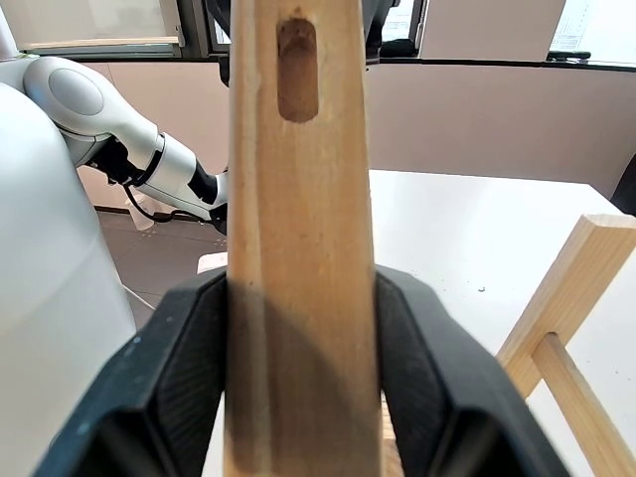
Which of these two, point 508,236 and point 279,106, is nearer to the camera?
point 279,106

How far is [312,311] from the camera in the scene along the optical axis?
8.0 cm

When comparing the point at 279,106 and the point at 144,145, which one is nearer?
the point at 279,106

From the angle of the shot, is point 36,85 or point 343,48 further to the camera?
point 36,85

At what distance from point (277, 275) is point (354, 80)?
0.062 metres

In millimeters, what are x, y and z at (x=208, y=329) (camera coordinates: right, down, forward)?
(-25, 18, 73)

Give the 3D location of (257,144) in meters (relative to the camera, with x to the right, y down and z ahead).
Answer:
(-0.015, -0.032, 0.087)

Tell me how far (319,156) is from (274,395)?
0.066 metres

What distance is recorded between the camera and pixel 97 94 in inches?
11.86

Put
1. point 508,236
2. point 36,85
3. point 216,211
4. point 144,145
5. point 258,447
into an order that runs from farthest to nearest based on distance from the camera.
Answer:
point 508,236 → point 216,211 → point 144,145 → point 36,85 → point 258,447

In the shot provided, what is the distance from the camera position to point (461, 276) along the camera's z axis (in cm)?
49.9

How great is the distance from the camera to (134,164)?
35.4cm

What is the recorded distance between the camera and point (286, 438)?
0.251 feet

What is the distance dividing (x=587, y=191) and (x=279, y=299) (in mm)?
960

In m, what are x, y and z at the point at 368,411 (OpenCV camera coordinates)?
(0.015, 0.040, 0.078)

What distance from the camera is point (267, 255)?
0.271 ft

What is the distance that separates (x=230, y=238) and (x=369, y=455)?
68 millimetres

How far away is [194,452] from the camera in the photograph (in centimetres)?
6.6

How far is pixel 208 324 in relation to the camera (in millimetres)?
73

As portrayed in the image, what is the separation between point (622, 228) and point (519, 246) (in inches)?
17.18

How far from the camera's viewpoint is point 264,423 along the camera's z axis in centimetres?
7.7

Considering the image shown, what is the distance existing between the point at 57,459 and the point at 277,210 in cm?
6.6

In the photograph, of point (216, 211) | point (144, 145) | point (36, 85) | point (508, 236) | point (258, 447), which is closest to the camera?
point (258, 447)
